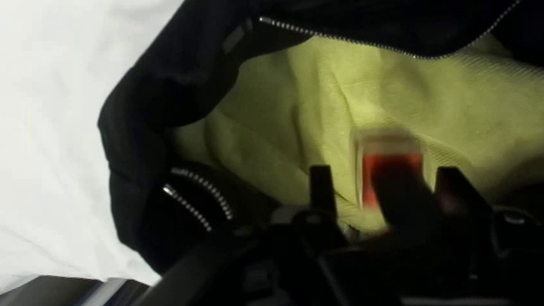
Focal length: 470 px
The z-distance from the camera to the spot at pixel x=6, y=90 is 41 centimetres.
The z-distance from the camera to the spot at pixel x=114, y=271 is 49 centimetres.
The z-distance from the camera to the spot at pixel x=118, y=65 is 36 centimetres.
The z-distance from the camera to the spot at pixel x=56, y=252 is 52 centimetres.
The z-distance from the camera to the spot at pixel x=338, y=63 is 26 centimetres.
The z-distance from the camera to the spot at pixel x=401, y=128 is 26 centimetres.
